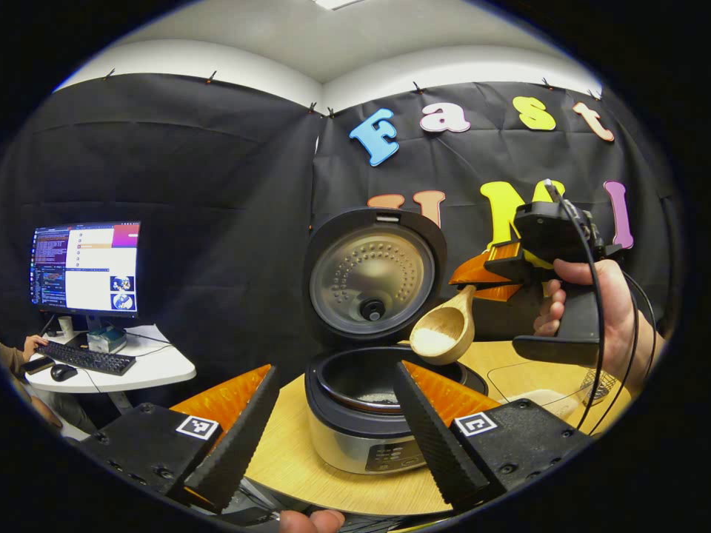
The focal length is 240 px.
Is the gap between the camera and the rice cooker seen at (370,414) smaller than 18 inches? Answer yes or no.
yes
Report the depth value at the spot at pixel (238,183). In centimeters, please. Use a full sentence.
Looking through the camera, the spot at pixel (238,183) is about 79.2 centimeters away.
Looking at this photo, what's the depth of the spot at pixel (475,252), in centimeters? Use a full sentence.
From the lens, the spot at pixel (475,252) is about 71.6 centimeters away.
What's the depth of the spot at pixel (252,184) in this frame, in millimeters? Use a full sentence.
The estimated depth of the spot at pixel (252,184) from the camera is 839 millimeters.
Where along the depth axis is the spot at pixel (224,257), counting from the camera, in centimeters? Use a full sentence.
The camera sees the spot at pixel (224,257) at a depth of 78.6 centimeters.
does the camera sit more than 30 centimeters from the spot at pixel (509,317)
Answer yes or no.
yes
